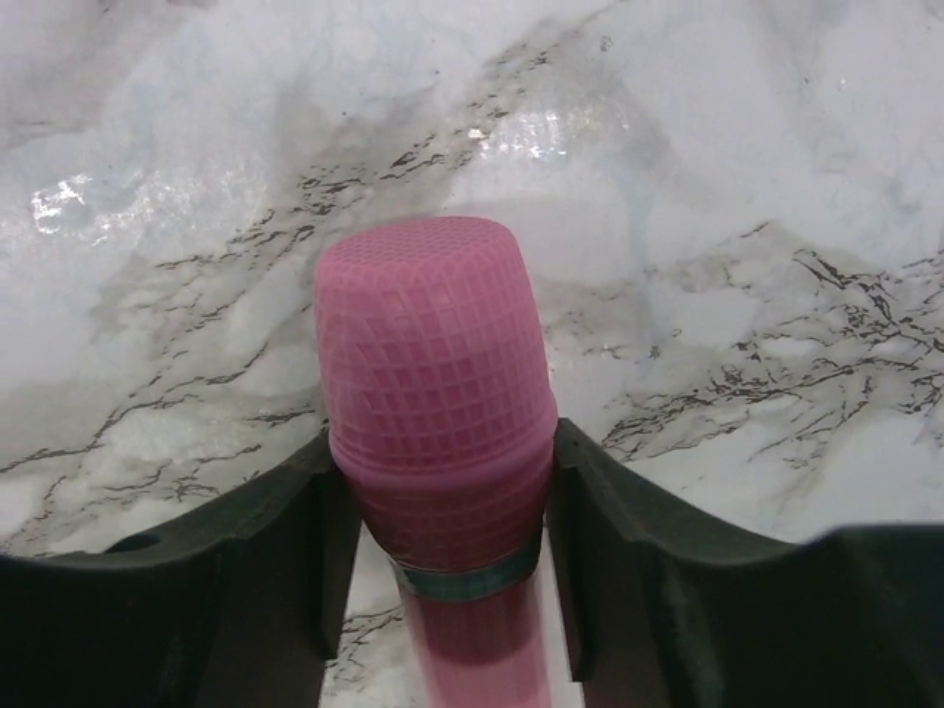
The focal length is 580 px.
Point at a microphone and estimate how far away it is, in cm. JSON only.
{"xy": [431, 342], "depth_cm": 10.1}
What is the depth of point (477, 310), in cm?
10.4
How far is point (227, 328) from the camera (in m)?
0.140
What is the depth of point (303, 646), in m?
0.098
